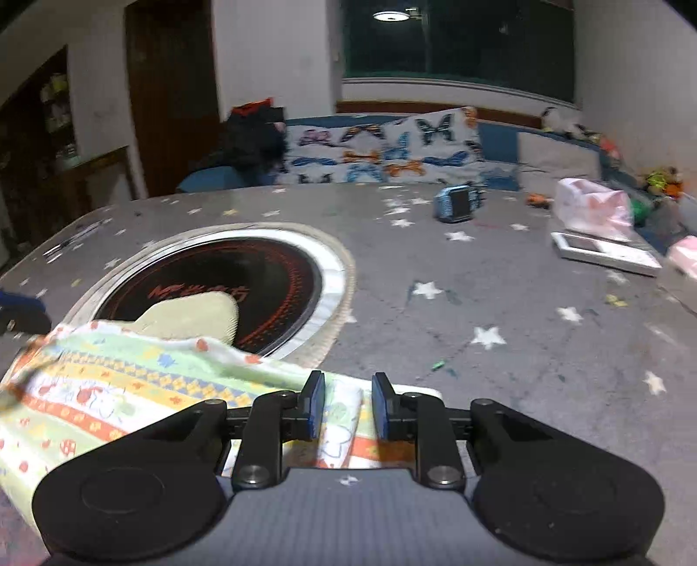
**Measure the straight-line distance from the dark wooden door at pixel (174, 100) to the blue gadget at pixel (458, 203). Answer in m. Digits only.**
2.50

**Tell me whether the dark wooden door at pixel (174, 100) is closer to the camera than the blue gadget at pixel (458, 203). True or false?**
False.

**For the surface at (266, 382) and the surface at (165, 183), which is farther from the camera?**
surface at (165, 183)

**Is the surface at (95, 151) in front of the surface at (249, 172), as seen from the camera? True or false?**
False.

